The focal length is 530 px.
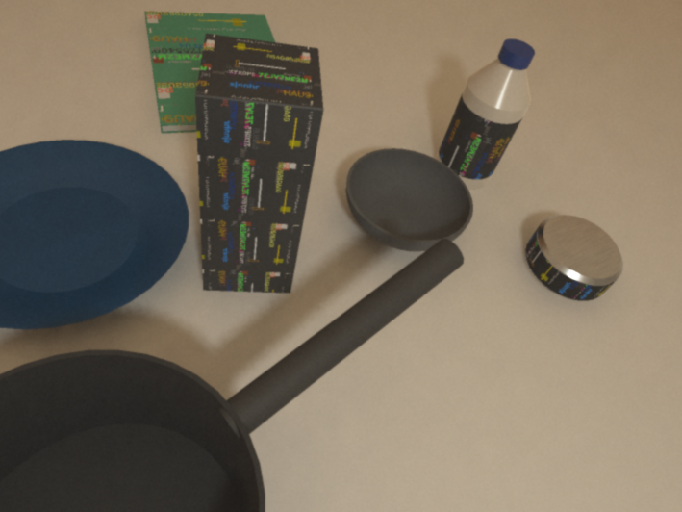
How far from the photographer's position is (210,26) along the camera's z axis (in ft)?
2.135

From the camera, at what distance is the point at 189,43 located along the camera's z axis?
62.0 cm

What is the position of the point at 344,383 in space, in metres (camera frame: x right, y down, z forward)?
(0.003, 0.096, 0.400)

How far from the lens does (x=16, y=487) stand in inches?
12.59

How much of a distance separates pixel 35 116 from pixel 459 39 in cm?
56.5

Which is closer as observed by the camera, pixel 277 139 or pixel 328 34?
pixel 277 139

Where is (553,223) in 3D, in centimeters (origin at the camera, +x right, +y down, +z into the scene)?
(20.5, -3.1, 50.1)

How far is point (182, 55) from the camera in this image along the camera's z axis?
603mm

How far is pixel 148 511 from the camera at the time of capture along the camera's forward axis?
1.061 ft

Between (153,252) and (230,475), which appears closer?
(230,475)

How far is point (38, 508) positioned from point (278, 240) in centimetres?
21.6

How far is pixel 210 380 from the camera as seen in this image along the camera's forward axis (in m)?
0.384

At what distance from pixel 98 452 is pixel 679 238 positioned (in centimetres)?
59.8

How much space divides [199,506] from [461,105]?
408 mm

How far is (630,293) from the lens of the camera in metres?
0.511

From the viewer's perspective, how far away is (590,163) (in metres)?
0.634

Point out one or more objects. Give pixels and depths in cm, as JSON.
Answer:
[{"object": "box", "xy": [255, 159], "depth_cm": 32.3}, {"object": "bowl", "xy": [408, 199], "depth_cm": 53.1}, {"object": "can", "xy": [573, 258], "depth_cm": 47.6}, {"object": "bottle", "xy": [488, 115], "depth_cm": 49.1}]

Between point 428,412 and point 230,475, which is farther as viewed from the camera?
point 428,412
